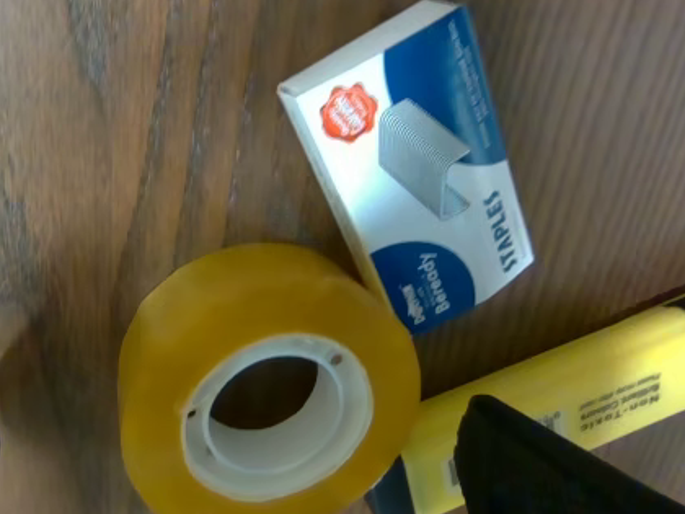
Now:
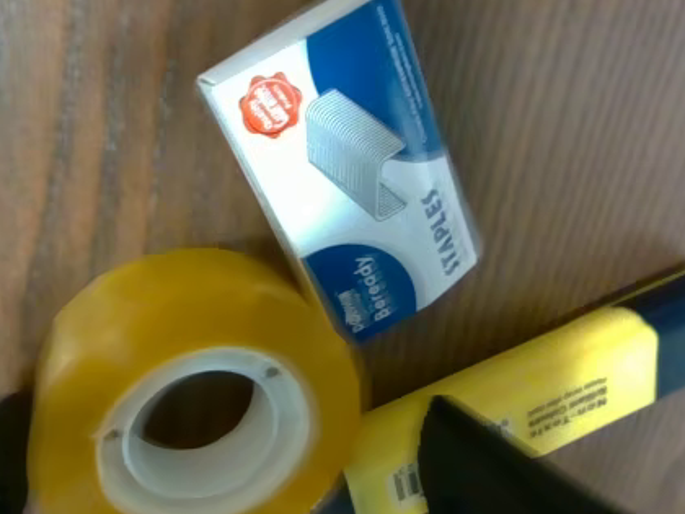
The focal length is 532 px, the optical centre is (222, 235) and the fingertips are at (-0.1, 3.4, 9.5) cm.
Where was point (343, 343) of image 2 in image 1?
[406, 333]
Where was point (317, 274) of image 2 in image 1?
[383, 269]
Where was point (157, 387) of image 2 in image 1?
[235, 370]
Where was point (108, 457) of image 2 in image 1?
[189, 434]
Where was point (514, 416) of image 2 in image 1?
[566, 409]
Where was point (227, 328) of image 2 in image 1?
[297, 317]
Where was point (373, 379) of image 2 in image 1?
[428, 370]
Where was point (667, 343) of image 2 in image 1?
out of view
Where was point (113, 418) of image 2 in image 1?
[196, 397]
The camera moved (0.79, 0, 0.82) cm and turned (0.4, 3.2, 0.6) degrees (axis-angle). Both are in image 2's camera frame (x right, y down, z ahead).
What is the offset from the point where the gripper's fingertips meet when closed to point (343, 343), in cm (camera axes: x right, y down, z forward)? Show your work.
Match in image 1: (406, 333)
Lens distortion: small
With the camera's turn undone = (406, 333) rotated by (-0.4, -3.2, -0.6) degrees = (375, 333)
Shift in x = 375 - 343 = 32 px
Pixels from centre = 375 - 222 = 153 px
Depth = (focal length * move right - pixels from centre * move ahead) / shift = (532 * 0.79 - 153 * 0.82) / 32 = (420.28 - 125.46) / 32 = 294.82 / 32 = 9.2 cm
Right of the camera = (x - centre x) * depth / focal length = (343 - 222) * 9.2 / 532 = 2.1 cm
Down from the camera = (y - centre y) * depth / focal length = (343 - 235) * 9.2 / 532 = 1.9 cm
Offset = (right, down, depth) - fingertips = (2.1, 1.9, 9.2) - (-0.1, 3.4, 9.5) = (2.2, -1.5, -0.3) cm
Between the fingers? maybe
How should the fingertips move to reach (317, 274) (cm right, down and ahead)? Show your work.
Match in image 1: (383, 269)
Lens distortion: small
With the camera's turn undone = (383, 269) rotated by (-0.4, -3.2, -0.6) degrees = (351, 271)
Shift in x = 351 - 317 = 34 px
Pixels from centre = 351 - 222 = 129 px
Depth = (focal length * move right - pixels from centre * move ahead) / shift = (532 * 0.79 - 129 * 0.82) / 34 = (420.28 - 105.78) / 34 = 314.5 / 34 = 9.2 cm
Right of the camera = (x - centre x) * depth / focal length = (317 - 222) * 9.2 / 532 = 1.6 cm
Down from the camera = (y - centre y) * depth / focal length = (274 - 235) * 9.2 / 532 = 0.7 cm
Offset = (right, down, depth) - fingertips = (1.6, 0.7, 9.2) - (-0.1, 3.4, 9.5) = (1.7, -2.7, -0.3) cm
Between the fingers? no
